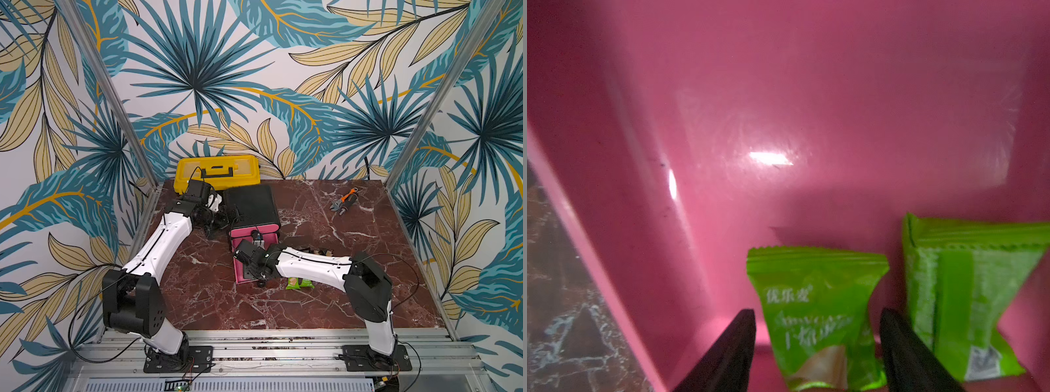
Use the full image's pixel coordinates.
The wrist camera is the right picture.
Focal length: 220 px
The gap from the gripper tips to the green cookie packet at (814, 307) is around 0.8 in.
